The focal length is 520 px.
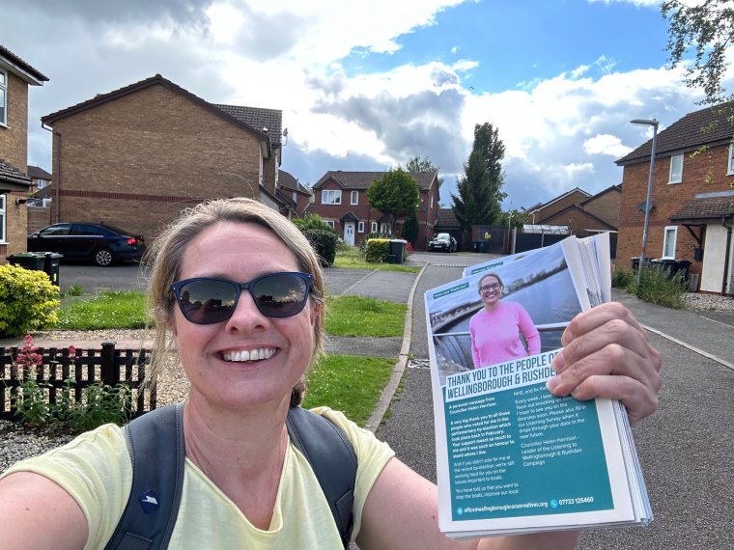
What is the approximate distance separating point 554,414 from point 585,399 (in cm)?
6

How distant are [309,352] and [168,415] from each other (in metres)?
0.45

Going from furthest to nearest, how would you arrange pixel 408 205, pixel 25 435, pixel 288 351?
pixel 408 205
pixel 25 435
pixel 288 351

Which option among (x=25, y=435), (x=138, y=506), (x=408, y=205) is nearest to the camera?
(x=138, y=506)

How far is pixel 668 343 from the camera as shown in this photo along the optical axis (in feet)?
34.3

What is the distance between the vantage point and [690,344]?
10.3 meters

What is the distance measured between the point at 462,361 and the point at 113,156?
28459 mm

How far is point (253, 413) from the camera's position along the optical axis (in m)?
1.53

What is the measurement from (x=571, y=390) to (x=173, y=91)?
28686mm

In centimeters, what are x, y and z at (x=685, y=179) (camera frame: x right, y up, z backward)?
(1410, 421, -2319)

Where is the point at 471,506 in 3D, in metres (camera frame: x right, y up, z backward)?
(0.21, -0.45, -1.03)

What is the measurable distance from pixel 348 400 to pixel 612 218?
178 ft

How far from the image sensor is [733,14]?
13984 mm

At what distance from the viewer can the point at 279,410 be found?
1595 mm

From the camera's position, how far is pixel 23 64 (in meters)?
16.5

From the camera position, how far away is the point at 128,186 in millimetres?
26016

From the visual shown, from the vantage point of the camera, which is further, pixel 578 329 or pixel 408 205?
pixel 408 205

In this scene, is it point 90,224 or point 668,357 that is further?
point 90,224

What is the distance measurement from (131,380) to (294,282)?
13.2ft

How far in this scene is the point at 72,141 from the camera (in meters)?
25.5

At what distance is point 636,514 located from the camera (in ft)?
2.83

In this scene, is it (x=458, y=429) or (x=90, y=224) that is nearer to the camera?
(x=458, y=429)

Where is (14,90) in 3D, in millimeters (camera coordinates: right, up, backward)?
(-11296, 5918, -16750)
